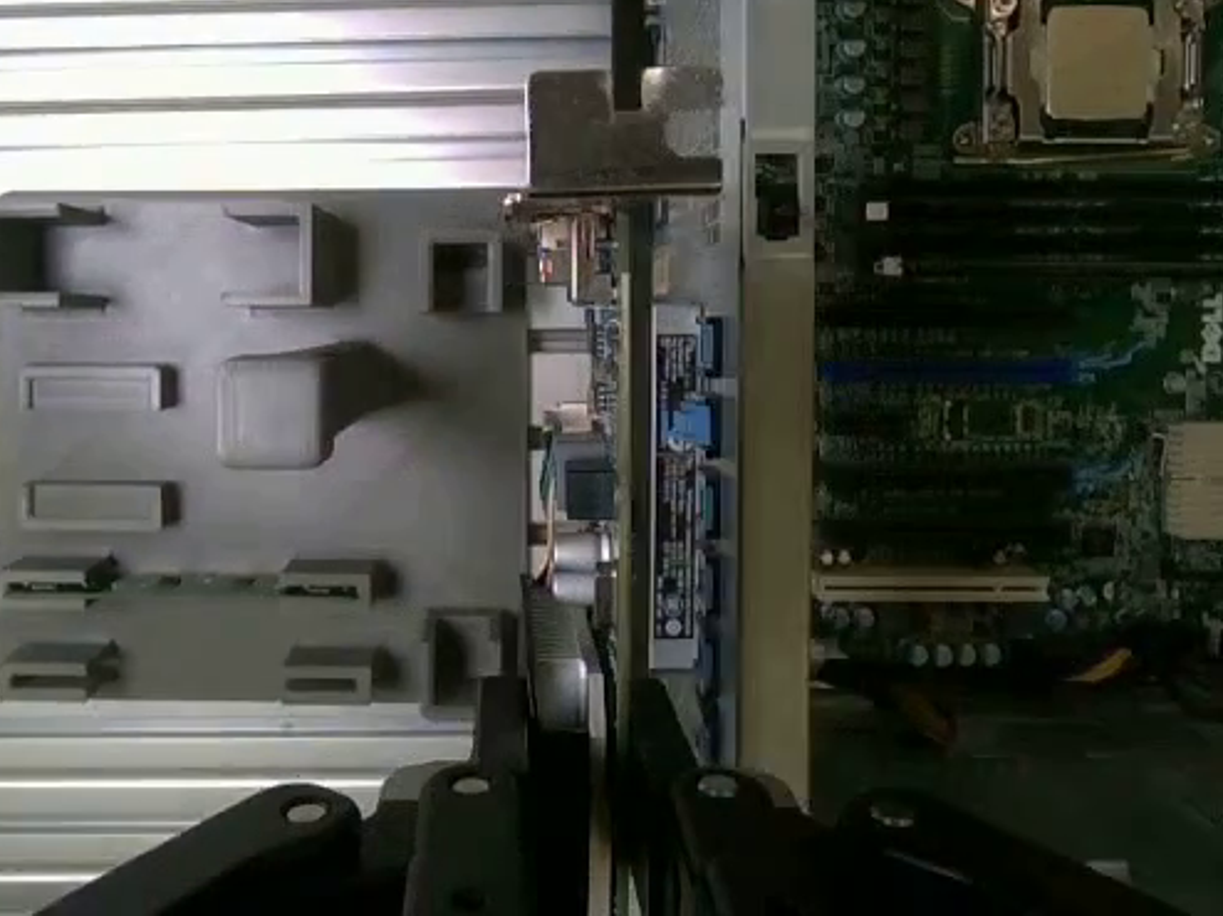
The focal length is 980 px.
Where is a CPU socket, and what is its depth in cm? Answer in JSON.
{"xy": [1088, 48], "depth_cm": 35.8}
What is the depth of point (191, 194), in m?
0.395
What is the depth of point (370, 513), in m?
0.391
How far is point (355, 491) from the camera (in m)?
0.391
